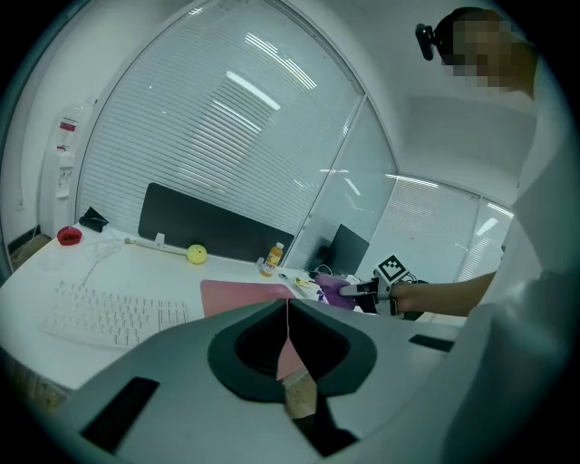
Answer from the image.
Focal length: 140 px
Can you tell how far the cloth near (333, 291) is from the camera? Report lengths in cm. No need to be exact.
Approximately 37 cm
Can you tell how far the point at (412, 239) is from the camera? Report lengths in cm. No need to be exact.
Approximately 129 cm
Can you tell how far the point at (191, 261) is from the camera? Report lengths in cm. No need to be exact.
Approximately 48 cm
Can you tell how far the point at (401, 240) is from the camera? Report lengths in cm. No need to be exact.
Approximately 138 cm
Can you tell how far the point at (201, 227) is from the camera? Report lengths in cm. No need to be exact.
Approximately 54 cm
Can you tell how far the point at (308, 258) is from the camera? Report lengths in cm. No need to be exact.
Approximately 105 cm
